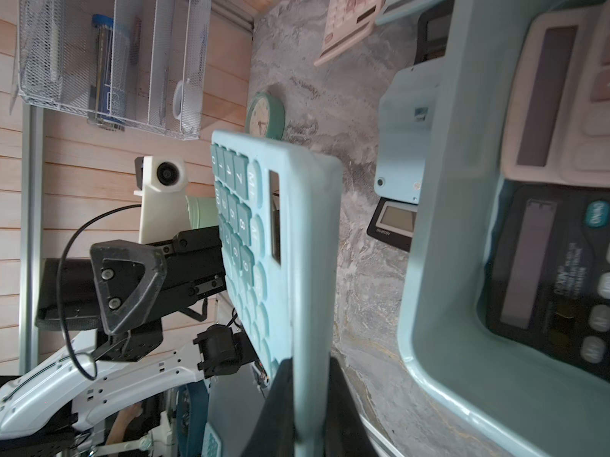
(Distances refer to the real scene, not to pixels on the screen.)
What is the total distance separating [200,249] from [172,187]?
61 millimetres

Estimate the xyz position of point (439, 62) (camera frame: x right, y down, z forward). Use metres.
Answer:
(0.134, -0.155, 0.250)

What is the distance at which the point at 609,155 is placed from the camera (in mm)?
160

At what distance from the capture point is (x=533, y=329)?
0.195 m

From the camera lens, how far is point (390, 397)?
13.99 inches

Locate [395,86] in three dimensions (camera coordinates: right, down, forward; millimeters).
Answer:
(103, -151, 286)

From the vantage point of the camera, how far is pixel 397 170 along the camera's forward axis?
1.007ft

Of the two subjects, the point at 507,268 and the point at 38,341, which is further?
the point at 38,341

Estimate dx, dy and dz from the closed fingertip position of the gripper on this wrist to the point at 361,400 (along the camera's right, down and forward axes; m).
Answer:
(0.084, 0.199, 0.300)

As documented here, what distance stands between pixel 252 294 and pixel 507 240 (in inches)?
8.17

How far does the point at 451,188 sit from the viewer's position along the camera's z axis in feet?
0.546

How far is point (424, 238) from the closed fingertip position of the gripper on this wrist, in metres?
0.112

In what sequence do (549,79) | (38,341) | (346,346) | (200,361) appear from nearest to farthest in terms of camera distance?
(549,79) → (346,346) → (200,361) → (38,341)

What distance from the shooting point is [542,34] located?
184 millimetres

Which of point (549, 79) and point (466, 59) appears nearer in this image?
point (466, 59)

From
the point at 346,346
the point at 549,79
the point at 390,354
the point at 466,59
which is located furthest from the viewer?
the point at 346,346

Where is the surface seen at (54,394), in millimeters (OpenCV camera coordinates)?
(-326, 202, 342)

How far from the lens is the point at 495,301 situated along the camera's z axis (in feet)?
0.695

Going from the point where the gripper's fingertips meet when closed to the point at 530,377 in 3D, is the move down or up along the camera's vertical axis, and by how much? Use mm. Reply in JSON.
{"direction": "down", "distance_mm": 42}

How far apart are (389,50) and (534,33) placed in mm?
209

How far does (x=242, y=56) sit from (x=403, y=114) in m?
0.652

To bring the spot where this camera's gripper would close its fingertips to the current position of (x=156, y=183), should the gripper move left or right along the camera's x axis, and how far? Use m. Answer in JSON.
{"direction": "left", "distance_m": 0.138}

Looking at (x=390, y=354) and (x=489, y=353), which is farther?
(x=390, y=354)

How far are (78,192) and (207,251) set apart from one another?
23.12 inches

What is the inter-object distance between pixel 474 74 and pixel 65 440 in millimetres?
663

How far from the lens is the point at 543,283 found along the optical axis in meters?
0.191

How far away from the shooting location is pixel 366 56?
39.4 cm
